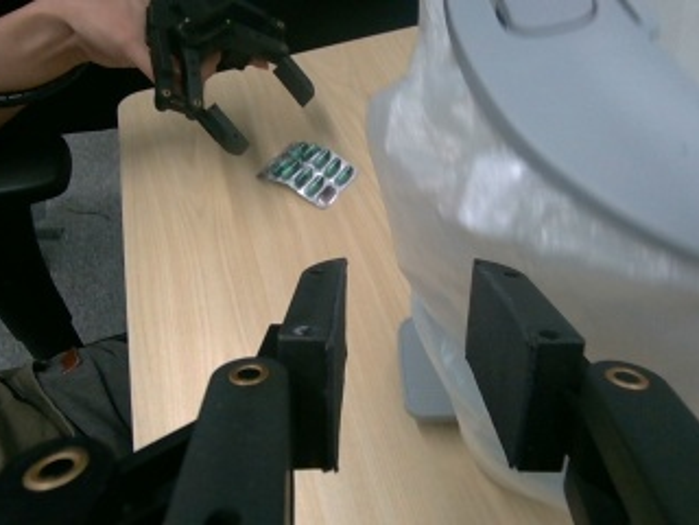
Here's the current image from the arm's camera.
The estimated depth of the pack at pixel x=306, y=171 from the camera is 42.7 centimetres.
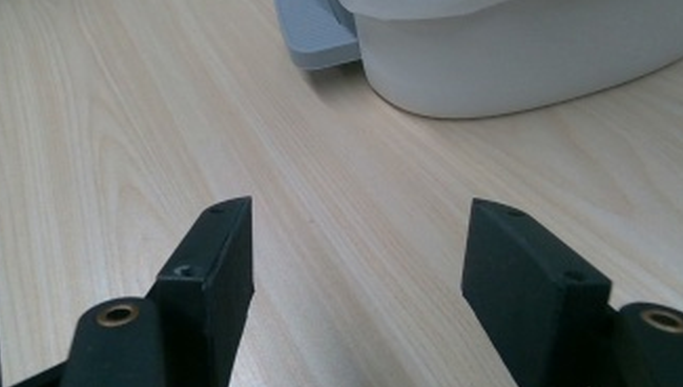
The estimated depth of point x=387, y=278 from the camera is 17.4 centimetres.
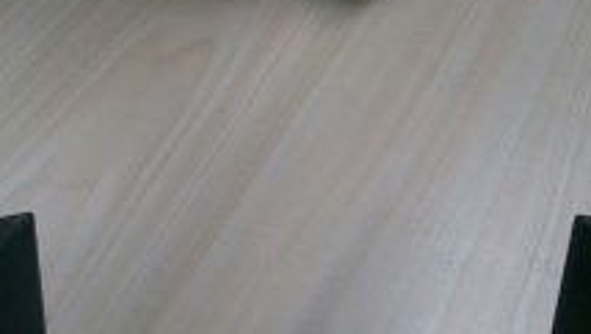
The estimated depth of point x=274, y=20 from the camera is 26.2 centimetres.
